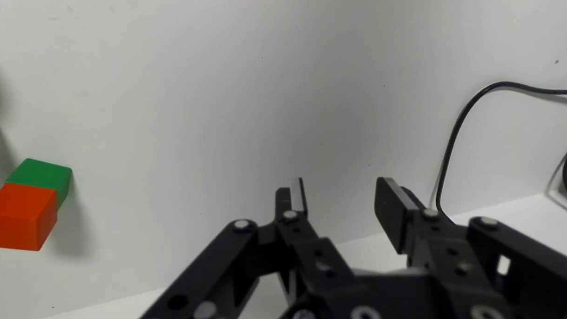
**Guess how far the red block seen at 21,215 is from the lens.
Options: 0.785 m | 0.504 m | 1.221 m | 0.324 m**
0.324 m

**Guess how far the point at 441,137 is from the lens.
Options: 0.473 m | 1.037 m | 0.215 m**
0.473 m

**Guess how far the green block seen at 42,174 is from the lens.
Options: 0.737 m | 0.378 m**
0.378 m

